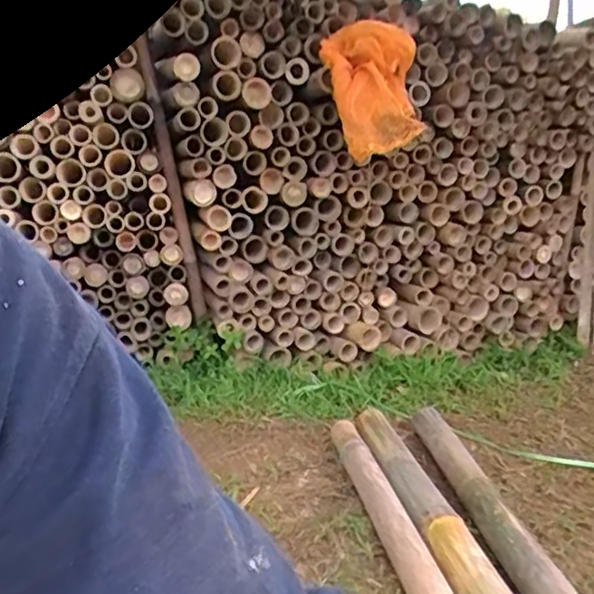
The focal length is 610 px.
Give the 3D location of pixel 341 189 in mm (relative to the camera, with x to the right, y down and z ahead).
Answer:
(144, -344, 1955)

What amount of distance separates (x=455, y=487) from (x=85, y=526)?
1.100 m

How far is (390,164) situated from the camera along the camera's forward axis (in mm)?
2004

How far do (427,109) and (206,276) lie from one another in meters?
0.930

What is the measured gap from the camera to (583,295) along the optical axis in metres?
2.319

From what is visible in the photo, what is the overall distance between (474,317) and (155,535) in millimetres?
2052

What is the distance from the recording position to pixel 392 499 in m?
1.111

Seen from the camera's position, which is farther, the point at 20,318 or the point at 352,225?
the point at 352,225

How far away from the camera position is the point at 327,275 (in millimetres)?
2039

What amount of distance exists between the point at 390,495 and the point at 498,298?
1.269 m

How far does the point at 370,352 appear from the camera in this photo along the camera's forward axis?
6.695 feet

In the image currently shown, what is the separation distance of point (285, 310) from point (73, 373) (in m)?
1.788

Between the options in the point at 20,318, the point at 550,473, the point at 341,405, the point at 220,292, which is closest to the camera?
the point at 20,318

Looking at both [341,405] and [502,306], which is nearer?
[341,405]

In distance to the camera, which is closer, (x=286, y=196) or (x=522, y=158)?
(x=286, y=196)

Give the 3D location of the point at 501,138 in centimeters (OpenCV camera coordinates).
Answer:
(68.3, -53.2, 204.0)

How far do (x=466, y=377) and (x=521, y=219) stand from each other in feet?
2.194

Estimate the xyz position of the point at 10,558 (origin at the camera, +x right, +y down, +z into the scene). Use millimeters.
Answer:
(-104, 95, 222)

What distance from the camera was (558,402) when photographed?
5.817 ft

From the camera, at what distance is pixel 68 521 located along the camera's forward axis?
0.730 ft

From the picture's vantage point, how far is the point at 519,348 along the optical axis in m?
2.175

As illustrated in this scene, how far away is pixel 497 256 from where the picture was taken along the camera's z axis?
217.1 centimetres

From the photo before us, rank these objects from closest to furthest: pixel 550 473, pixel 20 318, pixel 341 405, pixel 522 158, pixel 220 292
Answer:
1. pixel 20 318
2. pixel 550 473
3. pixel 341 405
4. pixel 220 292
5. pixel 522 158
